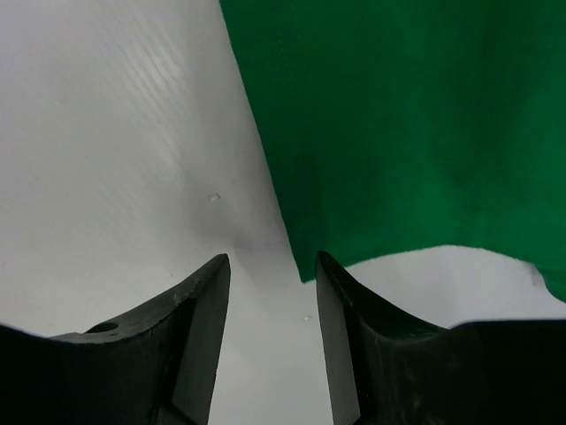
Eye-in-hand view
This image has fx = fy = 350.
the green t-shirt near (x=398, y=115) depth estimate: 4.9 inches.
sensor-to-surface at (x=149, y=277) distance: 6.6 inches.
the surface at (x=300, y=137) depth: 5.2 inches.
